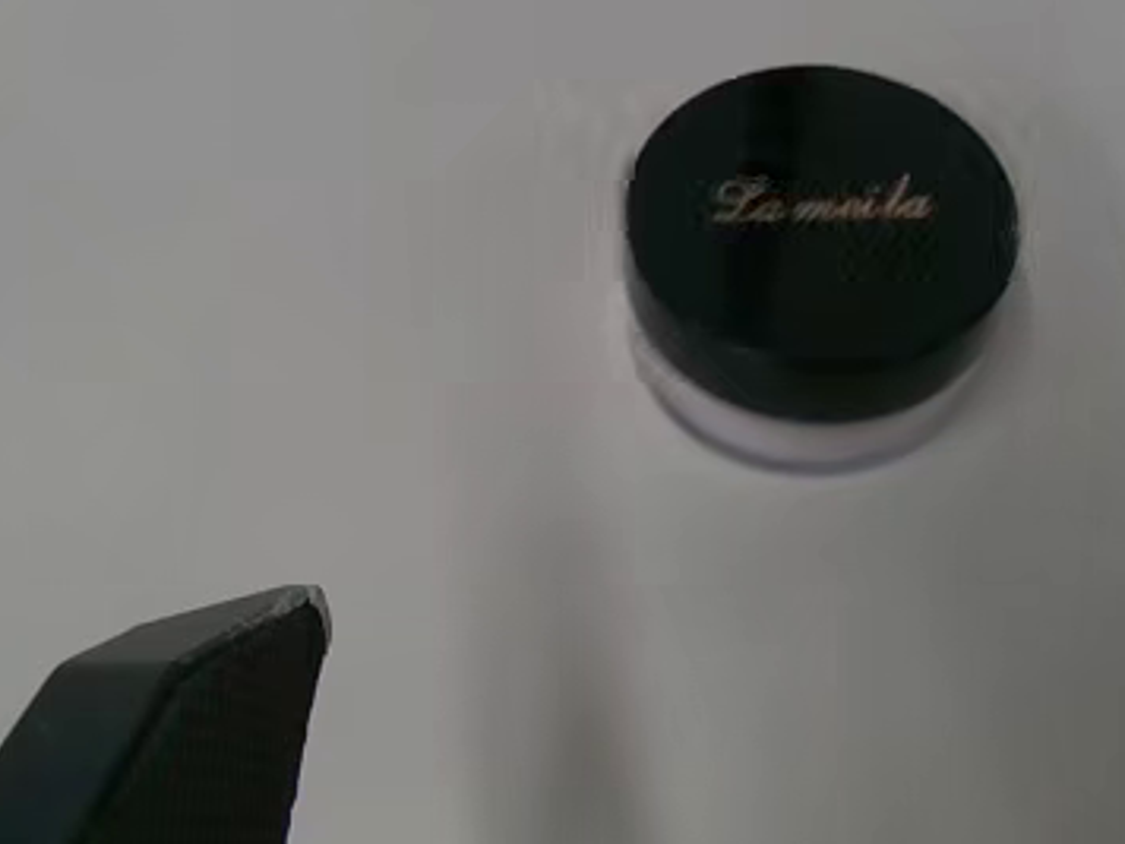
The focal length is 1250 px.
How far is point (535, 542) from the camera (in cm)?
17.3
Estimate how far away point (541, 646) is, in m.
0.165
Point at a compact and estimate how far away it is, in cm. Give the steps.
Pixel: (820, 216)
Opposite edges: (823, 67), (823, 469)
Apparent size = 469 - 67 = 402 px
Actual size ≈ 5.7 cm
Depth = focal length · actual size / apparent size = 1250 · 5.7 / 402 = 17.7 cm
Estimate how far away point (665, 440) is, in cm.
18.0
